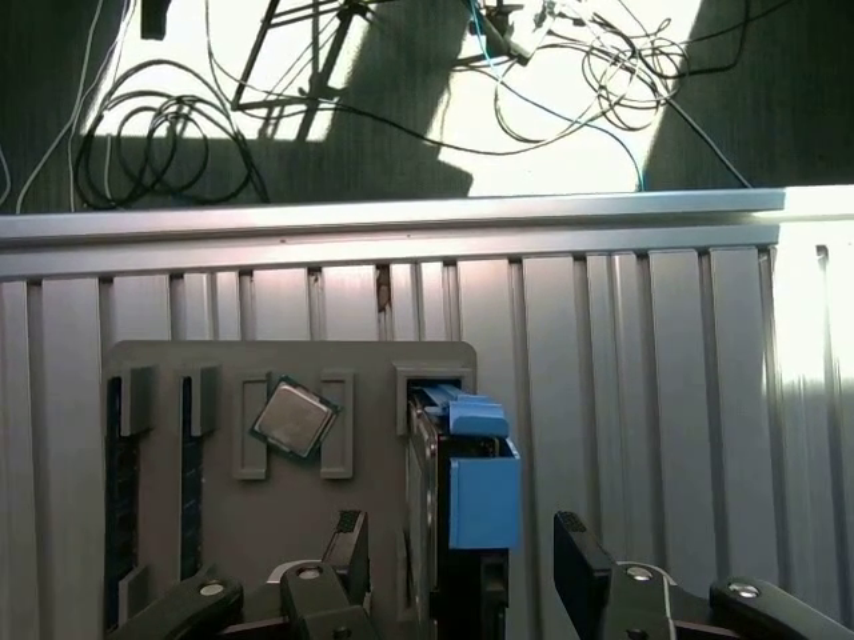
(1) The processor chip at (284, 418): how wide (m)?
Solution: My estimate is 0.038 m.
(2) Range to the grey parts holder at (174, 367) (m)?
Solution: Roughly 0.294 m.
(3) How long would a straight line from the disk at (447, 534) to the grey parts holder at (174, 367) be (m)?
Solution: 0.207 m
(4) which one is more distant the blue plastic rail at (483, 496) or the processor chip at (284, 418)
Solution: My answer is the processor chip.
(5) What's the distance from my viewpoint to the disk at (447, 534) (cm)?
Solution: Somewhere near 15.5 cm.
